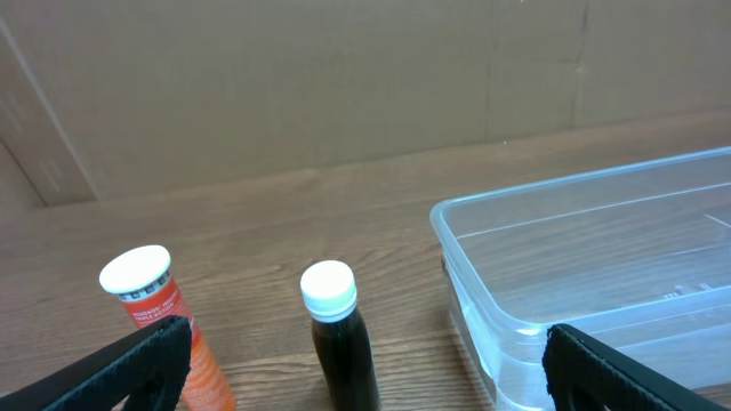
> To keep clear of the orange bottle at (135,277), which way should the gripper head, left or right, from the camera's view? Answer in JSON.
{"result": "right"}
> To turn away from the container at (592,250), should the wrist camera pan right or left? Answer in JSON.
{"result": "left"}
